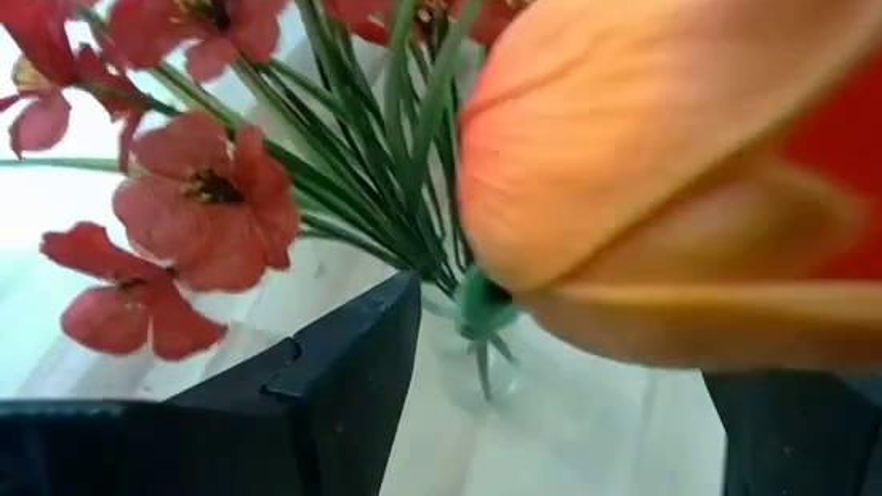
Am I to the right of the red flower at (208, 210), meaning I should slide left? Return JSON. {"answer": true}
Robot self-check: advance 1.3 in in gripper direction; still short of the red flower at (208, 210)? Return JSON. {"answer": false}
